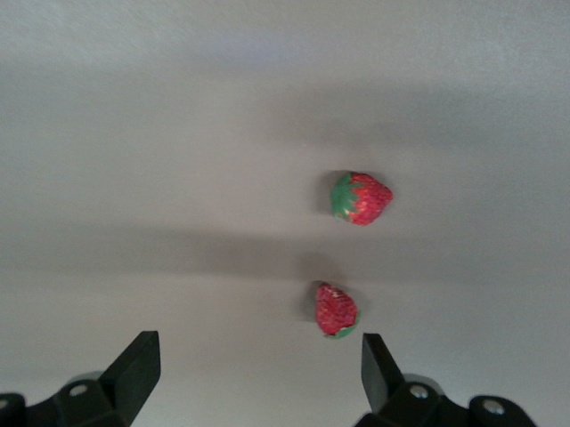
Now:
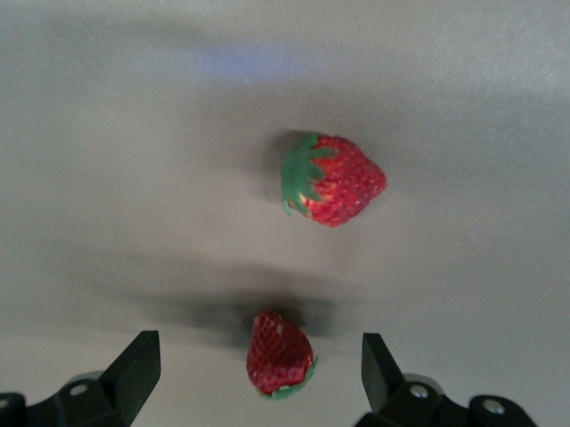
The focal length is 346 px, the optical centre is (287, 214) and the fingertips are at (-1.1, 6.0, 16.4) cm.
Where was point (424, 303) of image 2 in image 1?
[425, 268]
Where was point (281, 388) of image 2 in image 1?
[341, 329]
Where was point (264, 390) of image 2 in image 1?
[330, 332]
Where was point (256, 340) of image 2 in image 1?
[320, 302]
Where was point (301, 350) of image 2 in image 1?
[350, 306]
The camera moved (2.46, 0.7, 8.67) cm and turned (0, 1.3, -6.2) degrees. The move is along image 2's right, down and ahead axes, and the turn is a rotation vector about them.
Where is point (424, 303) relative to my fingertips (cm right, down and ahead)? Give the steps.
Same point in image 1: (425, 268)
Lens distortion: small
Corrected for the turn = (425, 268) rotated by (0, -1.3, 6.2) degrees = (409, 282)
Parallax in y = 282 - 303 = -21 px
Pixels from centre = 282 - 214 = 68 px
Depth = (focal length * move down - pixels from centre * move ahead) / parallax = (346 * 0.7 - 68 * 8.67) / (-21) = (242.2 - 589.56) / (-21) = -347.36 / (-21) = 16.5 cm
Right of the camera = (x - centre x) * depth / focal length = (424 - 287) * 16.5 / 346 = 6.5 cm
Down from the camera = (y - centre y) * depth / focal length = (303 - 214) * 16.5 / 346 = 4.2 cm
Offset = (right, down, depth) - fingertips = (6.5, 4.2, 16.5) - (-1.1, 6.0, 16.4) = (7.6, -1.8, 0.1) cm
Between the fingers? no
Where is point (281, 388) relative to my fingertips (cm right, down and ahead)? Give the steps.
Same point in image 1: (341, 329)
Lens distortion: small
Corrected for the turn = (341, 329) rotated by (0, -1.3, 6.2) degrees = (320, 333)
Parallax in y = 333 - 388 = -55 px
Pixels from centre = 333 - 214 = 119 px
Depth = (focal length * move down - pixels from centre * move ahead) / parallax = (346 * 0.7 - 119 * 8.67) / (-55) = (242.2 - 1031.73) / (-55) = -789.53 / (-55) = 14.4 cm
Right of the camera = (x - centre x) * depth / focal length = (281 - 287) * 14.4 / 346 = -0.2 cm
Down from the camera = (y - centre y) * depth / focal length = (388 - 214) * 14.4 / 346 = 7.2 cm
Offset = (right, down, depth) - fingertips = (-0.2, 7.2, 14.4) - (-1.1, 6.0, 16.4) = (0.9, 1.2, -2.0) cm
Between the fingers? maybe
